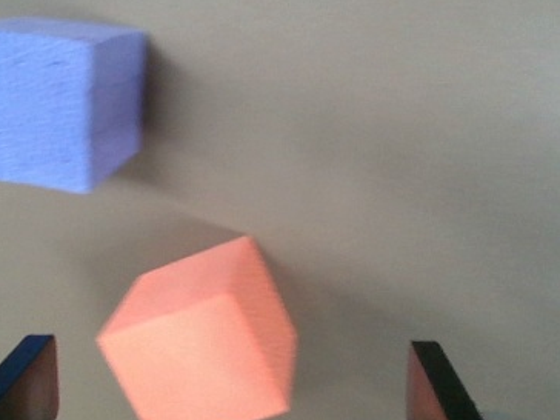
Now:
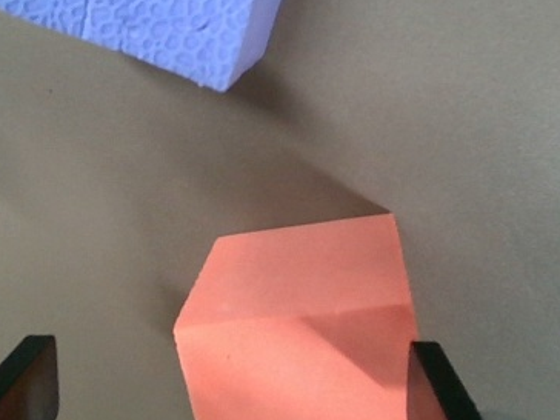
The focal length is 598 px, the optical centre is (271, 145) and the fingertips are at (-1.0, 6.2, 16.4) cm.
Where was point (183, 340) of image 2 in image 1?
[110, 343]
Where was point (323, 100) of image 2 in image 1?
[188, 170]
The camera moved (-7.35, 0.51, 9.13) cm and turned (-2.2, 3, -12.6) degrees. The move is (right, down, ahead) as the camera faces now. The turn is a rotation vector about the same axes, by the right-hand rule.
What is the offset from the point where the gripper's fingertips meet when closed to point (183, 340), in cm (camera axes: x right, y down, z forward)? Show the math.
Match in image 1: (110, 343)
Lens distortion: small
With the camera's turn undone = (110, 343) rotated by (2.2, -3, 12.6) degrees = (41, 278)
Parallax in x = 41 - 183 = -142 px
Pixels from centre = 41 - 271 = -230 px
Depth = (focal length * move right - pixels from centre * move ahead) / parallax = (598 * (-7.35) - (-230) * 9.13) / (-142) = (-4395.3 - (-2099.9)) / (-142) = -2295.4 / (-142) = 16.2 cm
Right of the camera = (x - centre x) * depth / focal length = (183 - 271) * 16.2 / 598 = -2.4 cm
Down from the camera = (y - centre y) * depth / focal length = (340 - 145) * 16.2 / 598 = 5.3 cm
From the fingertips = (right, down, depth) - fingertips = (-2.4, 5.3, 16.2) - (-1.0, 6.2, 16.4) = (-1.4, -0.9, -0.2) cm
Between the fingers? yes
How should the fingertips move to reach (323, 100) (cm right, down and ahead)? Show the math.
Match in image 1: (188, 170)
Lens distortion: small
With the camera's turn undone = (188, 170) rotated by (2.2, -3, 12.6) degrees = (155, 125)
Parallax in x = 155 - 323 = -168 px
Pixels from centre = 155 - 271 = -116 px
Depth = (focal length * move right - pixels from centre * move ahead) / parallax = (598 * (-7.35) - (-116) * 9.13) / (-168) = (-4395.3 - (-1059.08)) / (-168) = -3336.22 / (-168) = 19.9 cm
Right of the camera = (x - centre x) * depth / focal length = (323 - 271) * 19.9 / 598 = 1.7 cm
Down from the camera = (y - centre y) * depth / focal length = (100 - 145) * 19.9 / 598 = -1.5 cm
From the fingertips = (right, down, depth) - fingertips = (1.7, -1.5, 19.9) - (-1.0, 6.2, 16.4) = (2.7, -7.7, 3.5) cm
Between the fingers? no
